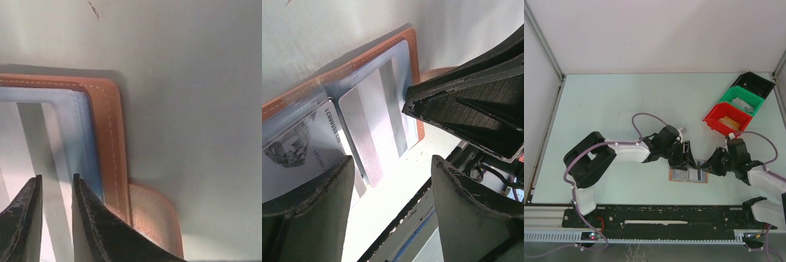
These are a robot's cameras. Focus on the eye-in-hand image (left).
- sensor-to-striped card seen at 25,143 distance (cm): 15
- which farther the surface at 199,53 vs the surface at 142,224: surface at 142,224
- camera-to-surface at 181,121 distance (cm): 12
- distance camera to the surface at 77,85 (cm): 13
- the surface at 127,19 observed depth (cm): 12
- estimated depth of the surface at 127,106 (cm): 13
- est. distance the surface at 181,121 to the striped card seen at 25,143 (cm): 7
